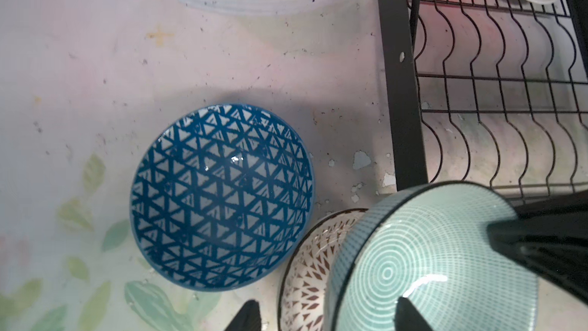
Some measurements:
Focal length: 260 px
How wide must the gripper open to fit around the blue-patterned bowl @ (224, 186) in centimetres? Format: JSON
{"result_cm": 11.7}

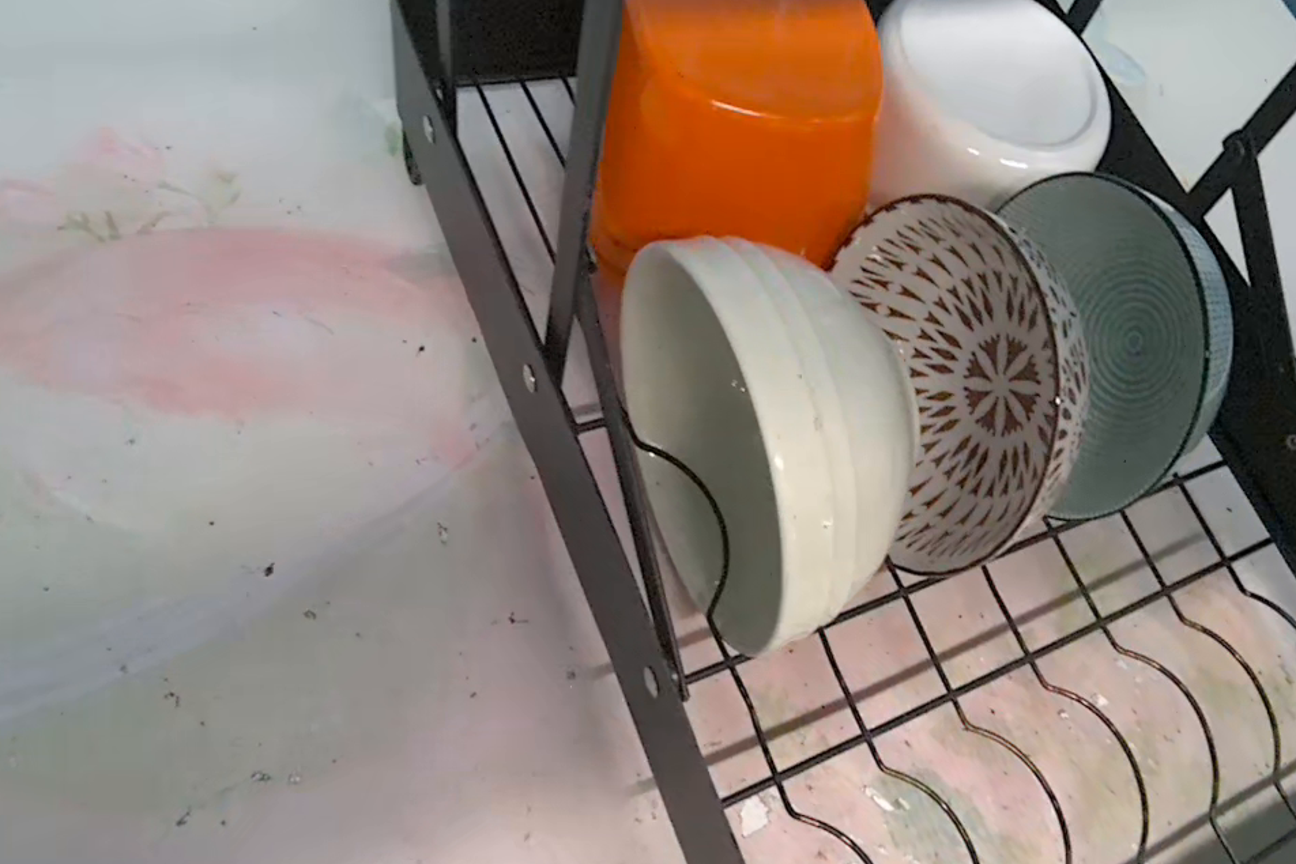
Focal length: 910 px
How wide must the gripper open to fit around the cream bowl @ (764, 377) in centimetres? Format: JSON
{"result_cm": 7.7}

